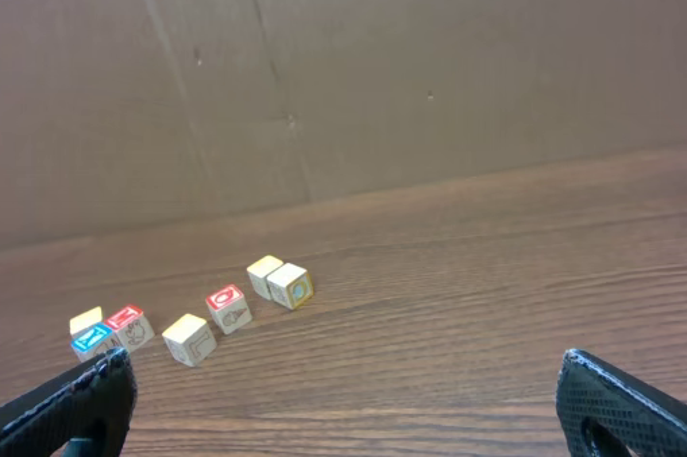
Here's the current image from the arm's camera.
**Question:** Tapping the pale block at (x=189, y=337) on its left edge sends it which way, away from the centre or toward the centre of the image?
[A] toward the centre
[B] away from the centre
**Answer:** A

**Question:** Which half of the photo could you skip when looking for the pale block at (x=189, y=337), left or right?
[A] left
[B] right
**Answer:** B

